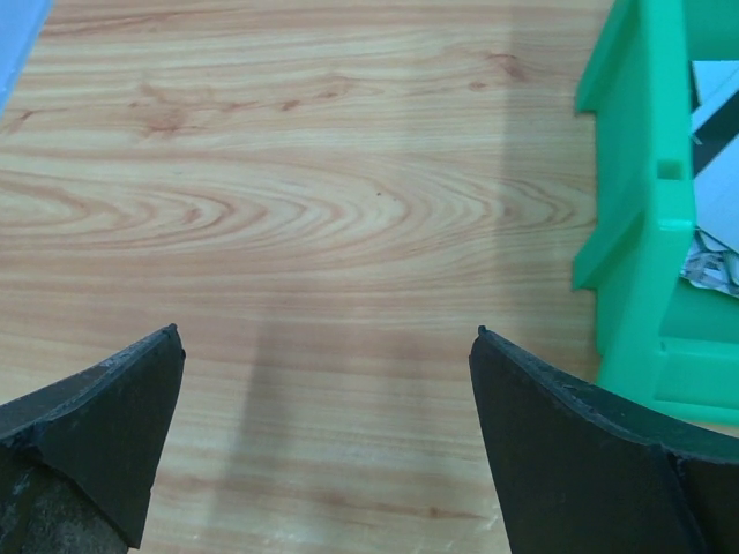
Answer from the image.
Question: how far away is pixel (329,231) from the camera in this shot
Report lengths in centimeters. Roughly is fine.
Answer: 23 cm

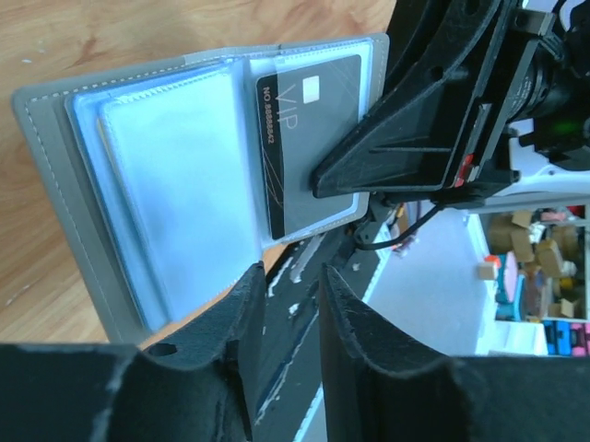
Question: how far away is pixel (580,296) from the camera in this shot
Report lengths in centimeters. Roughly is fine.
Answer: 392 cm

